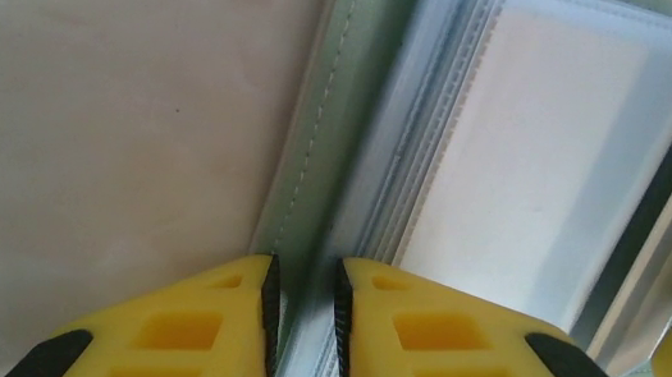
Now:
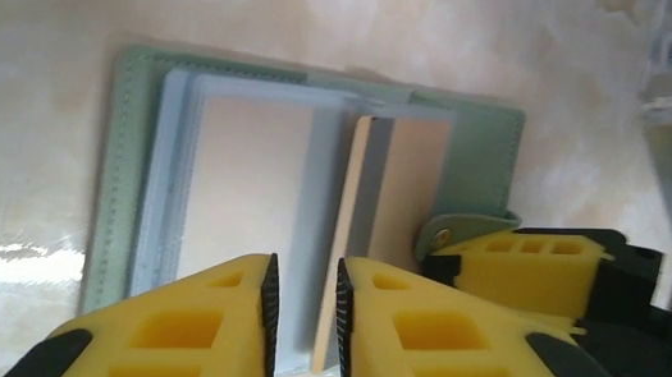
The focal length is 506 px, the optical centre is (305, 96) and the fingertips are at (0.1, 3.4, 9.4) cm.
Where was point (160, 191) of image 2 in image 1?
[386, 150]
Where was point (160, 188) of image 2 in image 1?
[387, 146]
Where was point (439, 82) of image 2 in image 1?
out of view
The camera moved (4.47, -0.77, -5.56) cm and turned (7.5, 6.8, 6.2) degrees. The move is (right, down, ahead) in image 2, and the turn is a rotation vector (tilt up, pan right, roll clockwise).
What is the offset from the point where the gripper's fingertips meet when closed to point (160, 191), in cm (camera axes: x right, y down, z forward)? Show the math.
Match in image 1: (386, 150)
Lens distortion: small
Without the rotation = (386, 150) rotated by (-7.5, -6.8, -6.2) degrees = (335, 211)
Shift in x = 335 - 160 = 175 px
Pixels from centre = 335 - 305 = 30 px
Depth = (focal length * move right - pixels from centre * move ahead) / shift = (506 * 4.47 - 30 * (-5.56)) / 175 = (2261.82 - (-166.8)) / 175 = 2428.62 / 175 = 13.9 cm
Right of the camera = (x - centre x) * depth / focal length = (160 - 305) * 13.9 / 506 = -4.0 cm
Down from the camera = (y - centre y) * depth / focal length = (191 - 96) * 13.9 / 506 = 2.6 cm
Offset = (right, down, depth) - fingertips = (-4.0, 2.6, 13.9) - (0.1, 3.4, 9.4) = (-4.1, -0.8, 4.5) cm
Would closing now pinch that exact spot? no
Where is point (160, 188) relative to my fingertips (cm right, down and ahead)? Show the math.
Match in image 1: (387, 146)
Lens distortion: small
Without the rotation = (387, 146) rotated by (-7.5, -6.8, -6.2) degrees = (336, 207)
Shift in x = 336 - 160 = 176 px
Pixels from centre = 336 - 305 = 31 px
Depth = (focal length * move right - pixels from centre * move ahead) / shift = (506 * 4.47 - 31 * (-5.56)) / 176 = (2261.82 - (-172.36)) / 176 = 2434.18 / 176 = 13.8 cm
Right of the camera = (x - centre x) * depth / focal length = (160 - 305) * 13.8 / 506 = -4.0 cm
Down from the camera = (y - centre y) * depth / focal length = (188 - 96) * 13.8 / 506 = 2.5 cm
Offset = (right, down, depth) - fingertips = (-4.0, 2.5, 13.8) - (0.1, 3.4, 9.4) = (-4.1, -0.9, 4.4) cm
Would closing now pinch that exact spot? no
